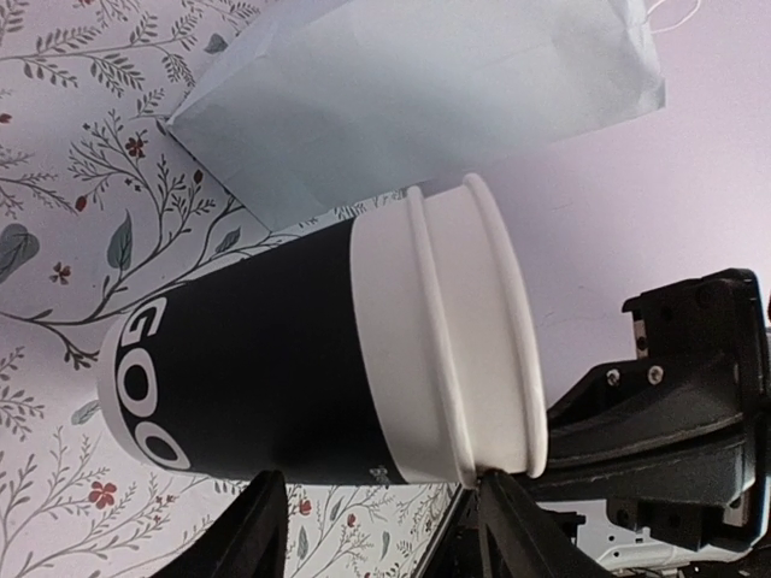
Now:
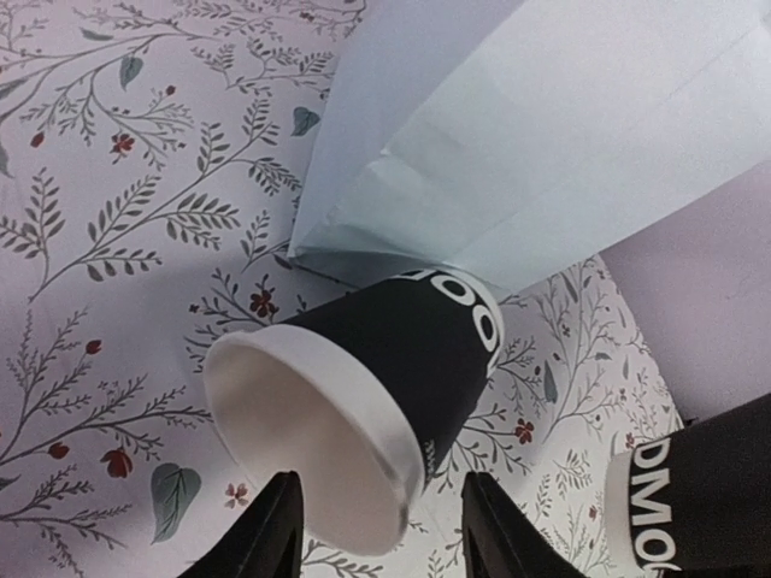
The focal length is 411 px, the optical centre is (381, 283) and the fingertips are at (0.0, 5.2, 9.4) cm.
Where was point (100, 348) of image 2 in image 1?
[9, 121]
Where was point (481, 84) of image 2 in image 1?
[343, 28]
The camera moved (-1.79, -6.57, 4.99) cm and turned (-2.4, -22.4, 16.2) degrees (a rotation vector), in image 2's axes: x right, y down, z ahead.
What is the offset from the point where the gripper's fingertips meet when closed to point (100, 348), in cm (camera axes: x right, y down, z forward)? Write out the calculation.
Match in image 1: (9, 121)
Lens distortion: too large to triangulate
Depth ≈ 13.7 cm
Right of the camera ≈ -11.3 cm
Down from the camera ≈ 2.6 cm
From the fingertips = (right, down, depth) - fingertips = (-11.3, 2.6, 13.7) - (0.0, 5.2, 9.4) = (-11.3, -2.6, 4.3) cm
Would the fingertips close on that exact spot? no
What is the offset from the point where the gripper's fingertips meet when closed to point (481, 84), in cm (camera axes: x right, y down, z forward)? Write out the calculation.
Match in image 1: (343, 28)
Lens distortion: too large to triangulate
Depth ≈ 11.1 cm
Right of the camera ≈ 3.0 cm
Down from the camera ≈ -5.9 cm
From the fingertips = (right, down, depth) - fingertips = (3.0, -5.9, 11.1) - (0.0, 5.2, 9.4) = (3.0, -11.1, 1.7) cm
Would the fingertips close on that exact spot? no
